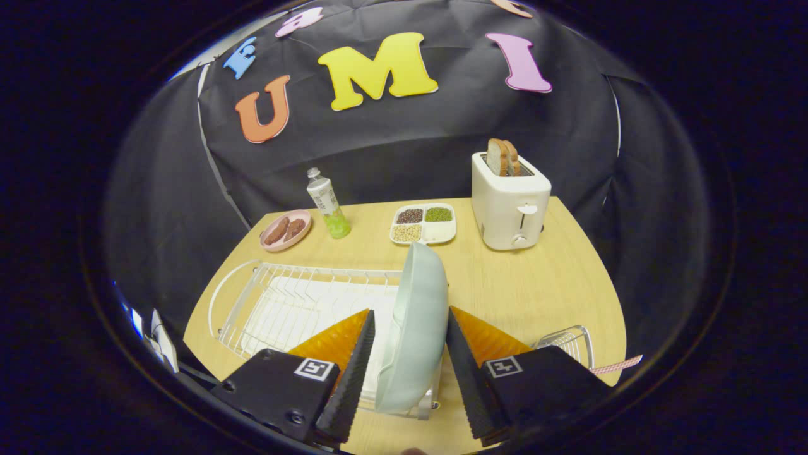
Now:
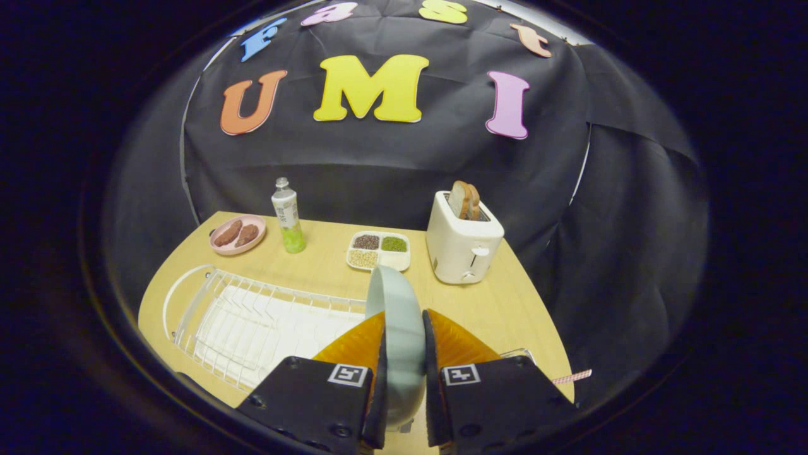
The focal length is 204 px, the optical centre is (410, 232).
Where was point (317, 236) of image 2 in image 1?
[361, 219]
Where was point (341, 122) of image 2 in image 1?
[361, 107]
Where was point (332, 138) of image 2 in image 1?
[356, 123]
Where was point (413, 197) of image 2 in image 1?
[451, 165]
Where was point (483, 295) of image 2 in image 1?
[539, 262]
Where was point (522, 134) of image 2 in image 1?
[547, 87]
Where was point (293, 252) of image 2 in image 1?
[339, 237]
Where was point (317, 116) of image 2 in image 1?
[335, 107]
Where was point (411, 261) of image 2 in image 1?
[457, 230]
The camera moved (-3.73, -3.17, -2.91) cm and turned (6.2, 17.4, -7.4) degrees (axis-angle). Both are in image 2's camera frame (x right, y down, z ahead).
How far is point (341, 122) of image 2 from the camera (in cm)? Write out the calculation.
Same point in image 1: (361, 107)
Lens distortion: too large to triangulate
Estimated depth ≈ 52.2 cm
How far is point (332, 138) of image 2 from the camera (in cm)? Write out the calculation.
Same point in image 1: (356, 123)
Lens distortion: too large to triangulate
Estimated depth ≈ 54.8 cm
